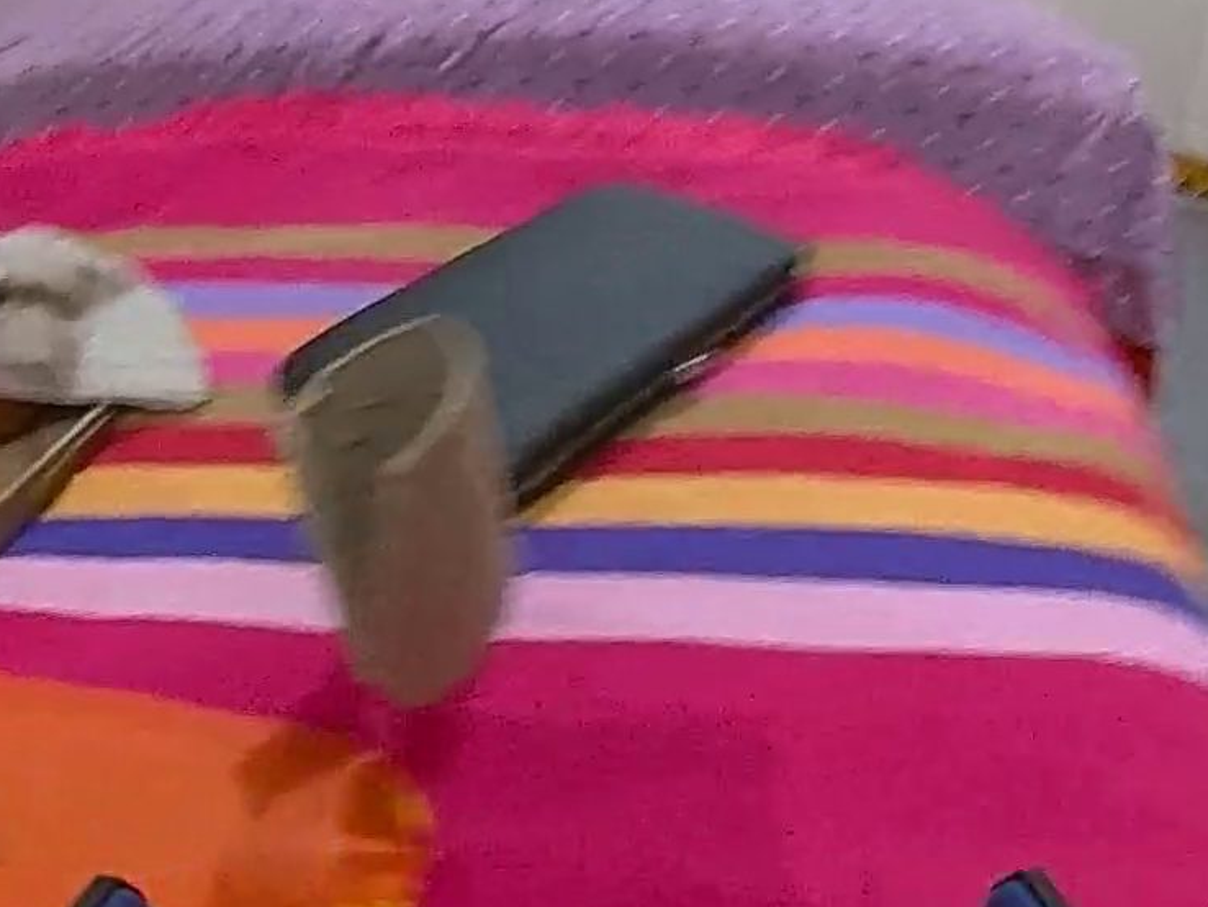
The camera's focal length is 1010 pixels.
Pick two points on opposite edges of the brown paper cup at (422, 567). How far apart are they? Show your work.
Real size ≈ 6.7 cm
Edges: (369, 342), (453, 694)
Size in pixels = sqrt((453 - 369)^2 + (694 - 342)^2) = 362 px
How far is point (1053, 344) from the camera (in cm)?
29.3
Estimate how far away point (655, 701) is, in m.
0.186
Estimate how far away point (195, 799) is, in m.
0.165
